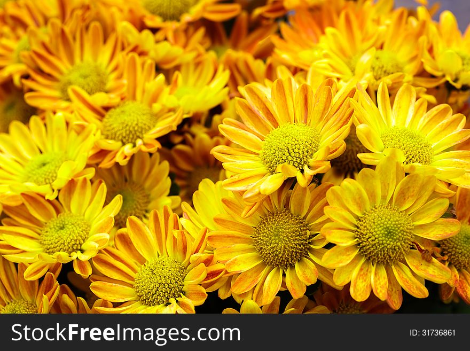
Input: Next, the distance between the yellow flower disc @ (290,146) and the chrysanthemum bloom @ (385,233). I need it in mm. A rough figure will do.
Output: ~45 mm
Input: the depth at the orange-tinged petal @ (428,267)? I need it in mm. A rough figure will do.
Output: The orange-tinged petal @ (428,267) sits about 271 mm away.
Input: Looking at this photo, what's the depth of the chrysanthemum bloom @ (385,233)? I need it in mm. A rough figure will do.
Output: I'd say 273 mm.
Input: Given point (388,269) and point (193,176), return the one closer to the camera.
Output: point (388,269)
